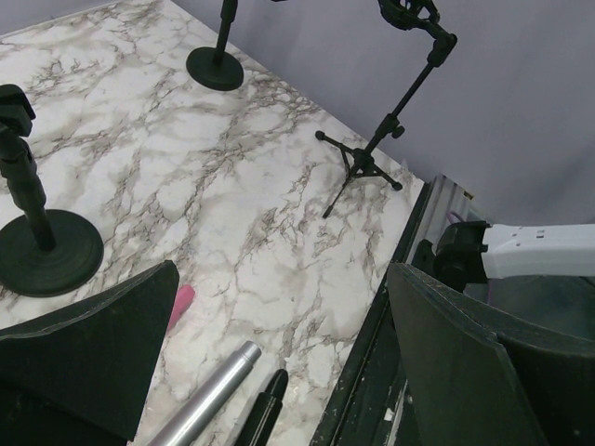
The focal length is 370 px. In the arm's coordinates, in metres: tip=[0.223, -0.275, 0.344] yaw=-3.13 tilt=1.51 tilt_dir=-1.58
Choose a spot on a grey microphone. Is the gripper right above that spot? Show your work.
Grey microphone: pixel (189, 423)
Going straight down, the gripper lands at: (189, 403)
Gap right in the image ≈ 0.002 m
Gap up in the image ≈ -0.018 m
Image right, in the arm's axes = (cos(yaw), sin(yaw)) = (cos(-3.13), sin(-3.13)) = (-1.000, -0.012)
Image up, in the arm's axes = (-sin(yaw), cos(yaw)) = (0.012, -1.000)
Move = gap right × image right + gap up × image up = 0.002 × (-1.000, -0.012) + (-0.018) × (0.012, -1.000) = (-0.002, 0.018) m
Target = tip + move = (0.223, -0.275) + (-0.002, 0.018) = (0.221, -0.257) m
Distance to move = √((-0.002)² + 0.018²) = 0.018 m
Lined up (within 0.02 m)? 0.018 < 0.02, so yes
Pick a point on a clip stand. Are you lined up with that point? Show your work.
Clip stand: pixel (52, 248)
Going straight down, the gripper lands at: (189, 403)
Gap right in the image ≈ -0.178 m
Gap up in the image ≈ 0.147 m
Image right, in the arm's axes = (cos(yaw), sin(yaw)) = (cos(-3.13), sin(-3.13)) = (-1.000, -0.012)
Image up, in the arm's axes = (-sin(yaw), cos(yaw)) = (0.012, -1.000)
Move = gap right × image right + gap up × image up = -0.178 × (-1.000, -0.012) + 0.147 × (0.012, -1.000) = (0.180, -0.145) m
Target = tip + move = (0.223, -0.275) + (0.180, -0.145) = (0.403, -0.420) m
Distance to move = √(0.180² + (-0.145)²) = 0.231 m
Lined up (within 0.02 m)? 0.231 ≥ 0.02, so no
